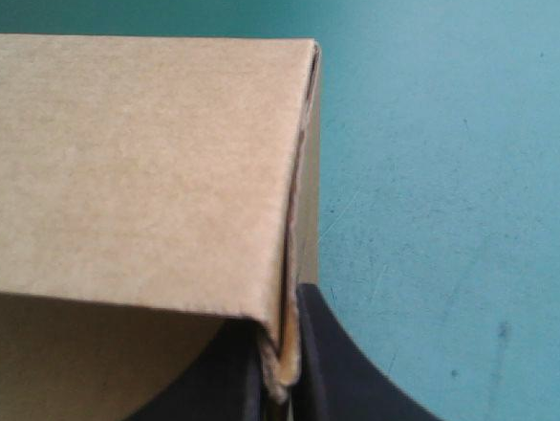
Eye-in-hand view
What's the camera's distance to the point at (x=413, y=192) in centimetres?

I'd estimate 31 cm.

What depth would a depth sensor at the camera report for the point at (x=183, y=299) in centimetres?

Estimated at 9 cm.

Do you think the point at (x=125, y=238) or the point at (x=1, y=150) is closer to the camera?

The nearer one is the point at (x=125, y=238).

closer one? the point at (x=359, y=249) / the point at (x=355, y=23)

The point at (x=359, y=249) is nearer.

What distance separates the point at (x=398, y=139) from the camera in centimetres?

It's about 33 cm away.

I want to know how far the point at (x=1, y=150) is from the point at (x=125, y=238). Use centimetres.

It comes to 5 cm.

